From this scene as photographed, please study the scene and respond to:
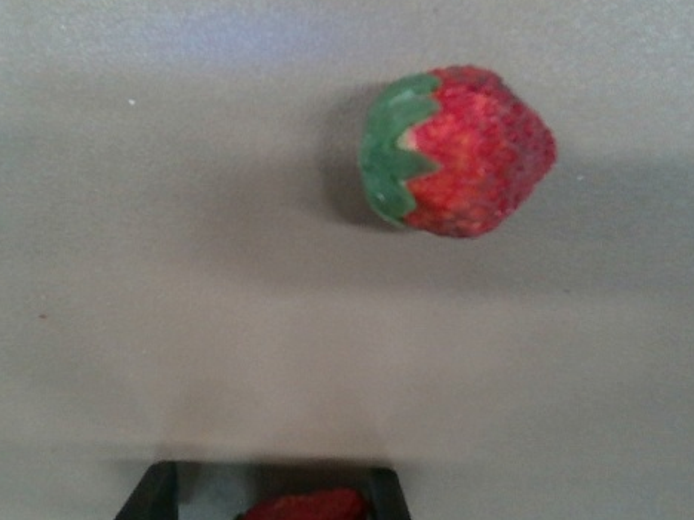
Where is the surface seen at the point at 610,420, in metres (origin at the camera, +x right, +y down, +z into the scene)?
(0.065, 0.040, 0.143)

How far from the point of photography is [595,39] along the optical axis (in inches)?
4.73

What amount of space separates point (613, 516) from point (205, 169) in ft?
0.446

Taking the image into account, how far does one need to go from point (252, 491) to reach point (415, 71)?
11.1 cm

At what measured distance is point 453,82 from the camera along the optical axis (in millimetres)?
103

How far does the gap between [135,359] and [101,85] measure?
0.064 meters

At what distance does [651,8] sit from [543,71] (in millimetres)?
23

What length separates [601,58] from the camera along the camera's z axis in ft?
0.398

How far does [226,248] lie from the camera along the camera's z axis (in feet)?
0.425

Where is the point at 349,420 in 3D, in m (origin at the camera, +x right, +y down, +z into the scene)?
(0.000, 0.040, 0.142)

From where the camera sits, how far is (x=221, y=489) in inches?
5.79

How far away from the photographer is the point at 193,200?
12.7 centimetres

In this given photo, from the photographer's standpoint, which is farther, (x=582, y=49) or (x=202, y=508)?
(x=202, y=508)

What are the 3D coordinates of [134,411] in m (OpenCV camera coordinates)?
(-0.054, 0.038, 0.140)

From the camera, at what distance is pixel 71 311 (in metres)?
0.133

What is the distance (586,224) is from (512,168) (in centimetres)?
3.5

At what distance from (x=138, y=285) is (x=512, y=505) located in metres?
0.111

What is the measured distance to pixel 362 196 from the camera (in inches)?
5.02

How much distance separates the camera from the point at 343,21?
118 millimetres
